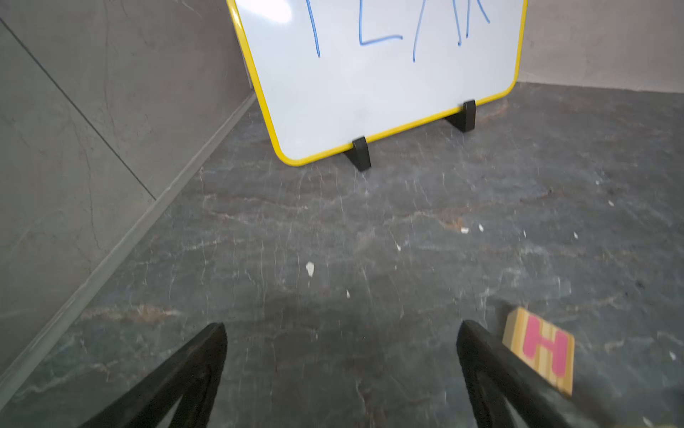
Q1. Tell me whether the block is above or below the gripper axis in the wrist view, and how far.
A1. down by 1.5 inches

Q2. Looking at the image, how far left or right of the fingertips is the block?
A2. right by 4.4 inches

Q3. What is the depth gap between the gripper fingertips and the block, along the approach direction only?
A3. 0.9 inches

